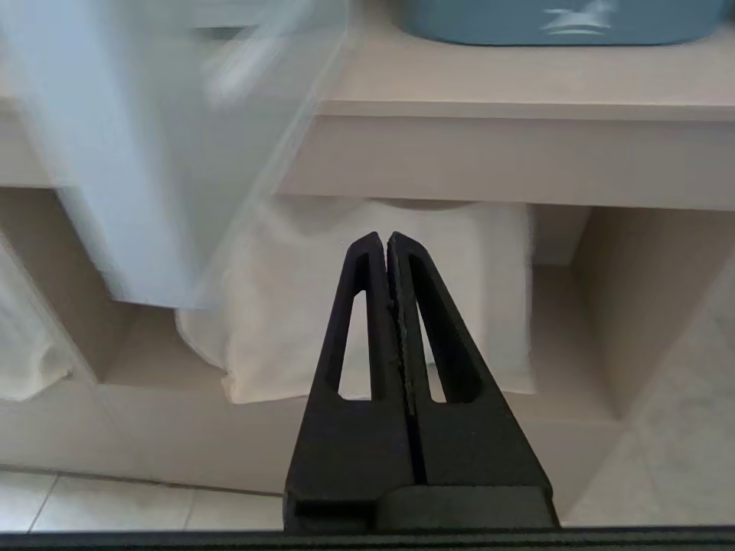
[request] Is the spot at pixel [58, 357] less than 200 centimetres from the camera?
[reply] yes
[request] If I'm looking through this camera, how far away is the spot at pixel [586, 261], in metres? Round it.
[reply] The z-distance from the camera to the spot at pixel [586, 261] is 0.89 metres.
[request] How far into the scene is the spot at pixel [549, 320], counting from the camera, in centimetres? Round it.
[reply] The camera is separated from the spot at pixel [549, 320] by 87 centimetres.
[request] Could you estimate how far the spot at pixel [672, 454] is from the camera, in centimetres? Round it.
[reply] The distance between the lens and the spot at pixel [672, 454] is 114 centimetres.
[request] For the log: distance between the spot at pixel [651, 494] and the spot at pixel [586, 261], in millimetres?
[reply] The distance from the spot at pixel [651, 494] to the spot at pixel [586, 261] is 581 millimetres.
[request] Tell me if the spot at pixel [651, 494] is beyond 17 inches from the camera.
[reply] yes
